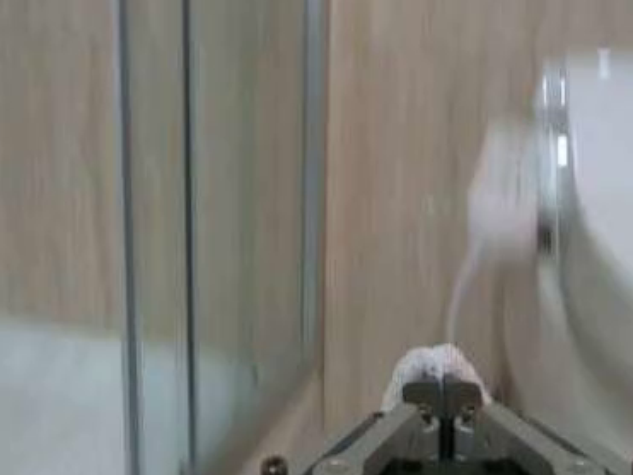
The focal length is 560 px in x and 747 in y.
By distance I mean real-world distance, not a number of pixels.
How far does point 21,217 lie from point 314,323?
2.174ft

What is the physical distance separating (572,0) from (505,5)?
0.111 meters

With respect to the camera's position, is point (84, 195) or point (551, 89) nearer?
point (551, 89)

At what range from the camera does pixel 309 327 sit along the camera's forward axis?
3.453 feet

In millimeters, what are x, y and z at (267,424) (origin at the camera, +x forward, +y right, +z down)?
(885, -72, 216)

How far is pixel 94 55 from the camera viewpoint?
1166 mm

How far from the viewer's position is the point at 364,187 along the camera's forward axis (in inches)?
40.32

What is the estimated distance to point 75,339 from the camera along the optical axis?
1.245 metres

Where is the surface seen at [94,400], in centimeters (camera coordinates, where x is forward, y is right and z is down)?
(110.4, -39.9, 22.4)

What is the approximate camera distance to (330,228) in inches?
41.72

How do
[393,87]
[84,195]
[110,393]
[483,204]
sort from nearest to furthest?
[483,204], [393,87], [110,393], [84,195]

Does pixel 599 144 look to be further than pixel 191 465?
No

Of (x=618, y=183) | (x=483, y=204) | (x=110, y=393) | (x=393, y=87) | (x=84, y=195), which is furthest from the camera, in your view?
(x=84, y=195)

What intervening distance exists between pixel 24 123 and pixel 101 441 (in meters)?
0.544

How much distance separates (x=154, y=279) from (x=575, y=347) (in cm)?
74.8

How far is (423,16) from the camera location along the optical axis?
3.117ft

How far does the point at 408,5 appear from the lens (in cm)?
95.7

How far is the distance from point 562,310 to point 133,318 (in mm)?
427

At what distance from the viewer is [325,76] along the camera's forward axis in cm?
101.3

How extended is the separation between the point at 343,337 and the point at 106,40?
2.024 feet

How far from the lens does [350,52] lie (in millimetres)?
1003

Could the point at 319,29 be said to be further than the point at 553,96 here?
Yes

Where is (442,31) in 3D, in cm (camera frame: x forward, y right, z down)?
(94.2, 22.1, -27.0)
